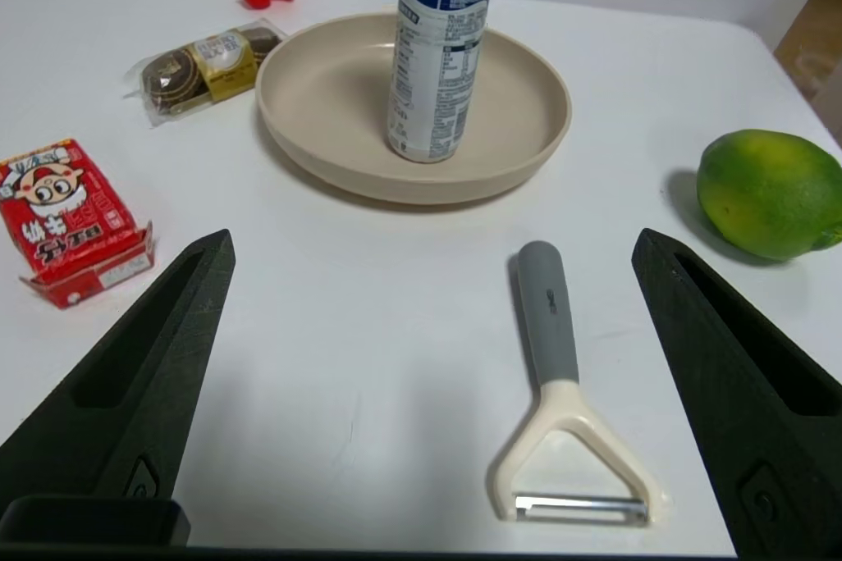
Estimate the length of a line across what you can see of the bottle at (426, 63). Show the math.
Actual size ~ 4.6 cm
Edges: (394, 60), (475, 68)
Size in the image = sqrt((475 - 394)**2 + (68 - 60)**2) = 81 px
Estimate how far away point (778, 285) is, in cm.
30.9
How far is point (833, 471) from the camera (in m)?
0.07
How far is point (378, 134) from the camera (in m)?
0.37
